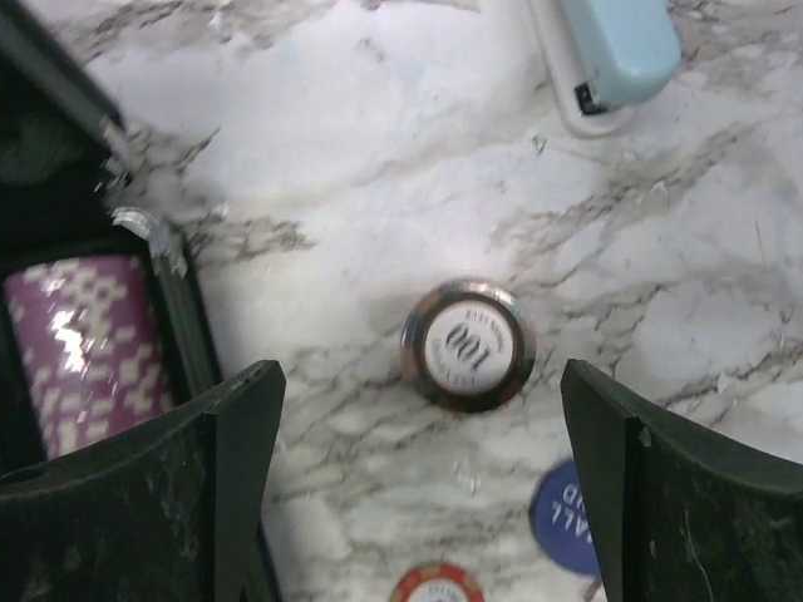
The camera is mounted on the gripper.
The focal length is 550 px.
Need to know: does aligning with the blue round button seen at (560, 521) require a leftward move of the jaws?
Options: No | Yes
No

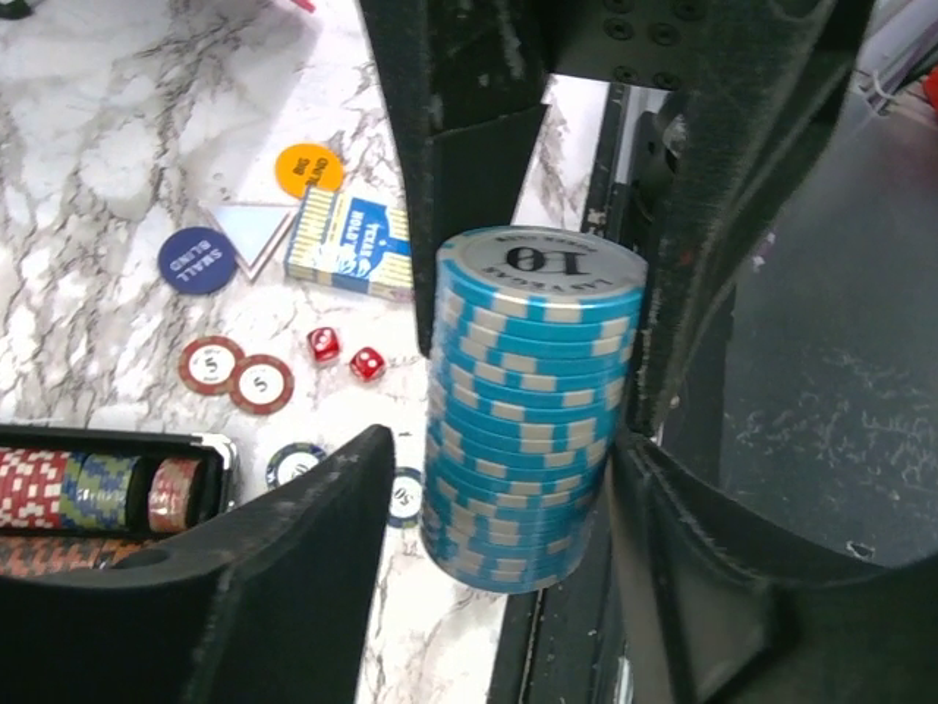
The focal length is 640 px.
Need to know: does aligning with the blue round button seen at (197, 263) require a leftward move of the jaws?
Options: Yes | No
Yes

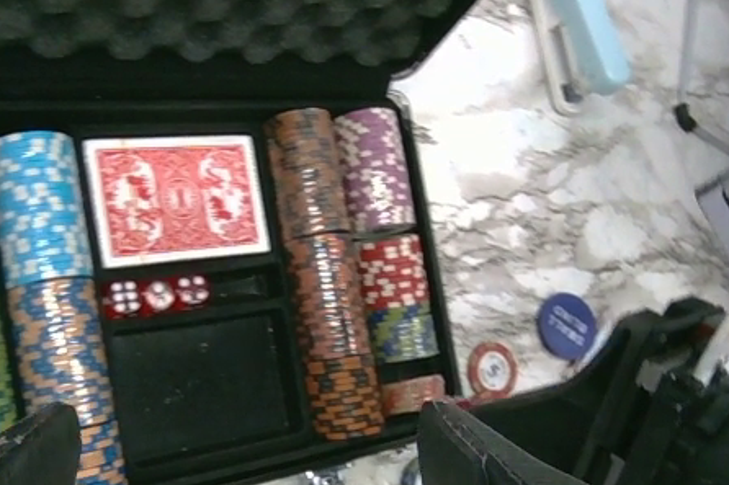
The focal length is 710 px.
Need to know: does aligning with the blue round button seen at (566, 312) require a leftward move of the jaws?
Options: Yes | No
No

